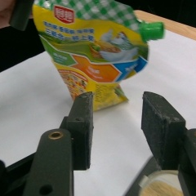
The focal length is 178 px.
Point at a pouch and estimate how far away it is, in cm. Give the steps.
Pixel: (95, 52)
Edge pixels: (33, 13), (138, 72)
Apparent size = √((138 - 33)² + (72 - 13)²) = 120 px
Actual size ≈ 13.9 cm
Depth = focal length · actual size / apparent size = 178 · 13.9 / 120 = 20.6 cm
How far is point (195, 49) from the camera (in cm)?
39.2
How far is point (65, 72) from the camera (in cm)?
25.8
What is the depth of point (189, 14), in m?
1.374
